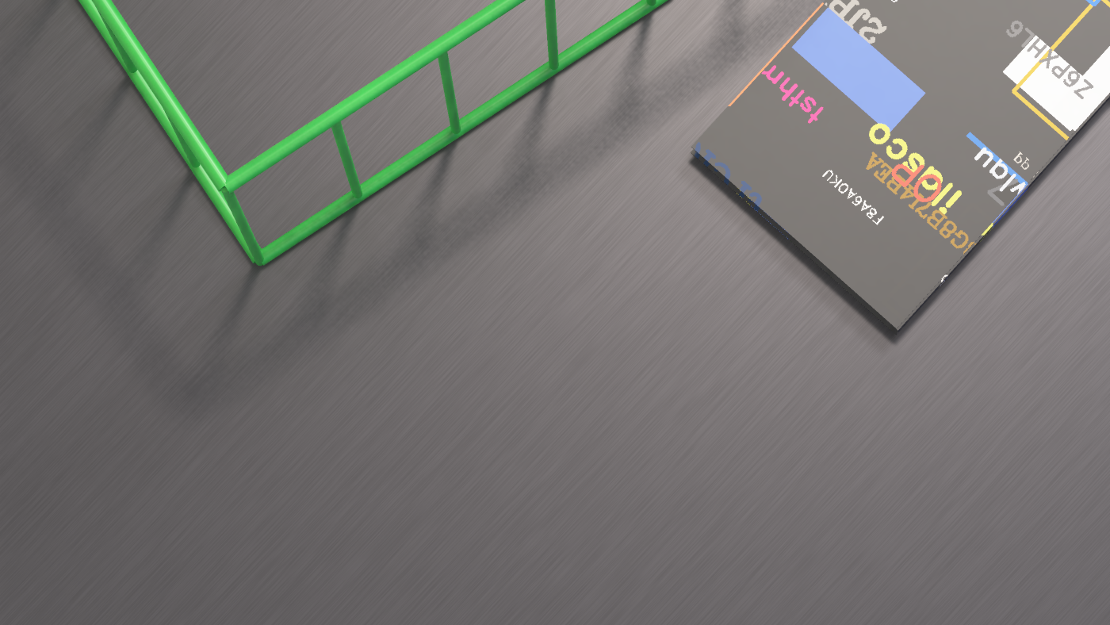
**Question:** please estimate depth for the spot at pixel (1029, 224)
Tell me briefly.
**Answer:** Approximately 7.0 ft.

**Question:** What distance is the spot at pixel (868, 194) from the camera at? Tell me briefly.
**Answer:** About 6.9 ft from the camera.

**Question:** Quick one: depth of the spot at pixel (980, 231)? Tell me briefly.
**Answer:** 6.9 ft.

